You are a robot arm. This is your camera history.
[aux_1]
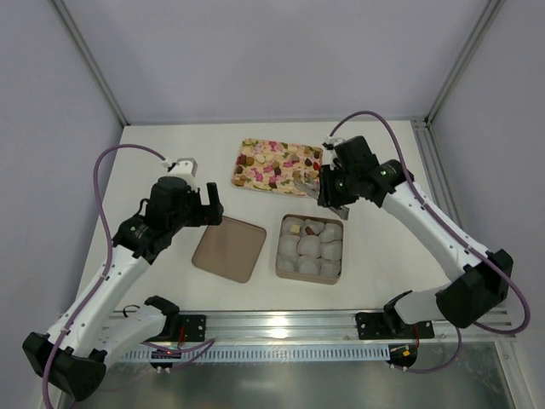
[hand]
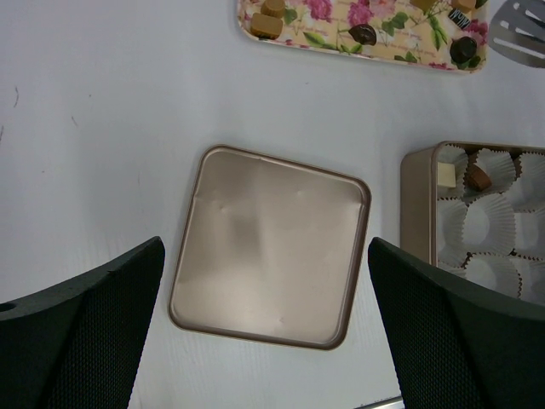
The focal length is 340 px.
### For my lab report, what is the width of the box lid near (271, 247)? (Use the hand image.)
190 mm

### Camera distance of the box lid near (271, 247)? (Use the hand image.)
349 mm

